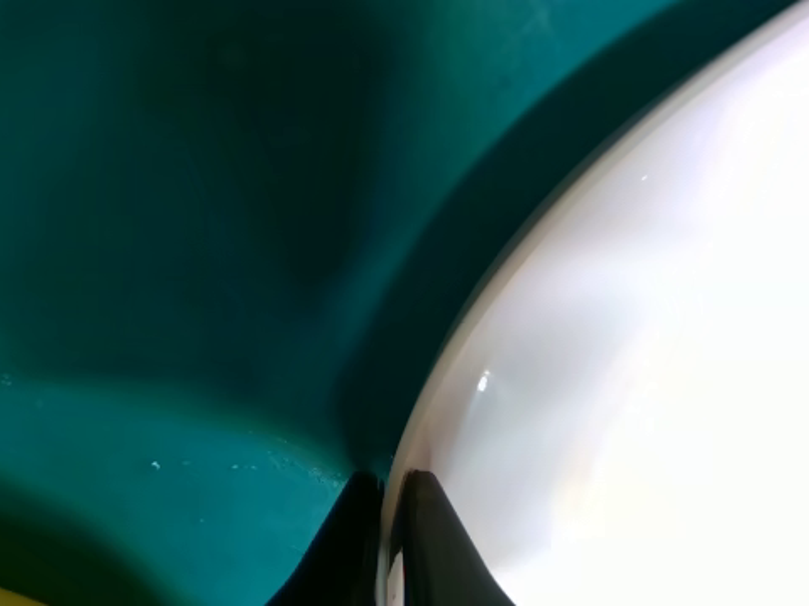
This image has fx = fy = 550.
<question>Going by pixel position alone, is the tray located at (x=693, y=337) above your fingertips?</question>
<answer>Yes.</answer>
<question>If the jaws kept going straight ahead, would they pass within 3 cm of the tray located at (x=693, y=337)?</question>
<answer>No.</answer>
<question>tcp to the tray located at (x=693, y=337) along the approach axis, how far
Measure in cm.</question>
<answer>Depth-wise, along the approach, the tray located at (x=693, y=337) lies in front of the fingers by 1.2 cm.</answer>
